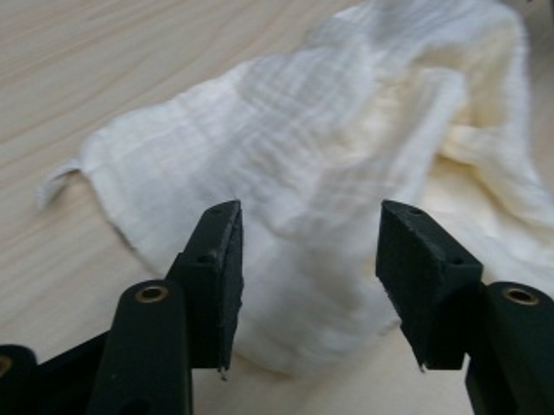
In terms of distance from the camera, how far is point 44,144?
6.98 inches

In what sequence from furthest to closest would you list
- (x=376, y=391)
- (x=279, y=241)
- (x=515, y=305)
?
(x=279, y=241), (x=376, y=391), (x=515, y=305)

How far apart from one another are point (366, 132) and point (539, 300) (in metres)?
0.12

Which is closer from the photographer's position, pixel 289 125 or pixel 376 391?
pixel 376 391

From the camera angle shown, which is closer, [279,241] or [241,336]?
[241,336]

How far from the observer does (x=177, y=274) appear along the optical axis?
0.07m

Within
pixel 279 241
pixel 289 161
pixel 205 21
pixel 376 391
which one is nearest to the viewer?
pixel 376 391

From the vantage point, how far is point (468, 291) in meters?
0.07

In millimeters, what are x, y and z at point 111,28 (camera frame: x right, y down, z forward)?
(-98, -106, 221)

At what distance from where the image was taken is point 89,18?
0.22 m

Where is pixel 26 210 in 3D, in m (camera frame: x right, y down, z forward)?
(-0.107, 0.001, 0.160)

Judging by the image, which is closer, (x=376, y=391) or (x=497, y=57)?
(x=376, y=391)

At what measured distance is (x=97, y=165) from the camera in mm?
174

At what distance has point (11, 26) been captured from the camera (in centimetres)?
21.4

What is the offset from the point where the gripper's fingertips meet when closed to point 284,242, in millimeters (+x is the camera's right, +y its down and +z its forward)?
(-7, 8, 50)

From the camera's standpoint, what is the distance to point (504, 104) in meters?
0.17

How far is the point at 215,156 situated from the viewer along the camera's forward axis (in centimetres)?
18.3

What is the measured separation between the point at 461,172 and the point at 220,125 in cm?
12.5

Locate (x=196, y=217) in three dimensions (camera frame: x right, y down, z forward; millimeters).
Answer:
(-35, 4, 166)

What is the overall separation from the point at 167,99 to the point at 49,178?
0.227 ft

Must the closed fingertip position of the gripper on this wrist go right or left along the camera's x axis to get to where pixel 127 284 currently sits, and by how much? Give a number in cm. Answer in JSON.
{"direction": "left", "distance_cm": 6.9}

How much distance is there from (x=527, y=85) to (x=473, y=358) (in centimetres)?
22.1

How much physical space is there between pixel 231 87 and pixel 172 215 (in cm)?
8.3

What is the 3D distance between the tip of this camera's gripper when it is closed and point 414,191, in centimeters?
5.4

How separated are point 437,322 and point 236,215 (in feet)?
0.17

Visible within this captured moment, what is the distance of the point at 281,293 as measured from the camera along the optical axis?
0.500 ft

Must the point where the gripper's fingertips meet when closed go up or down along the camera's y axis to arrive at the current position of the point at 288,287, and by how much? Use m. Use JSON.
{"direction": "down", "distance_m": 0.025}
